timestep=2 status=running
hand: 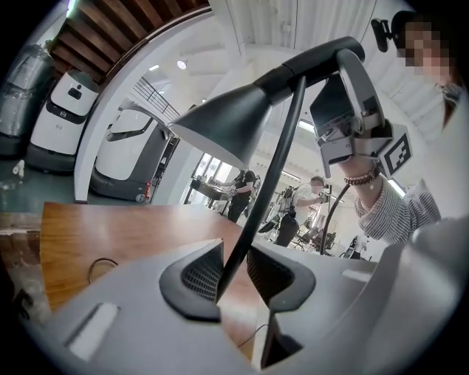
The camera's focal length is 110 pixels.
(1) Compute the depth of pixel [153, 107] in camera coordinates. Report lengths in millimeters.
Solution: Around 4006 mm.
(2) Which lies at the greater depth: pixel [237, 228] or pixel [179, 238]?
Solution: Pixel [237, 228].
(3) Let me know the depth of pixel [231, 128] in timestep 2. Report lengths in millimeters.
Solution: Around 99 mm.
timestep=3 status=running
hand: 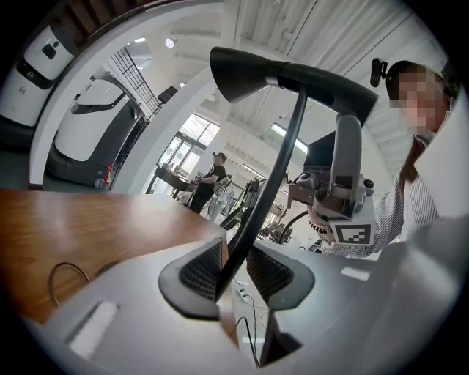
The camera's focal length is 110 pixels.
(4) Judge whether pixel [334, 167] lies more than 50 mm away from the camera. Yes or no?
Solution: Yes.
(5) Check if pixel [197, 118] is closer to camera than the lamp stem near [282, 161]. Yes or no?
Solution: No.
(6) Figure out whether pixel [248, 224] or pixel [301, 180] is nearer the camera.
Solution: Pixel [248, 224].
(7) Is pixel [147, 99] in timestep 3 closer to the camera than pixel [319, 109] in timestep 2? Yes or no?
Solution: No.
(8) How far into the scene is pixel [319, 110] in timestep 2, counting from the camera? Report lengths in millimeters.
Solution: Around 143 mm.
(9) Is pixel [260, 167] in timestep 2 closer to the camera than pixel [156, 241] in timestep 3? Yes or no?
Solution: No.
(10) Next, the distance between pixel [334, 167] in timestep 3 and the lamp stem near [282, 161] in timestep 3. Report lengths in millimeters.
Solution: Around 98 mm.
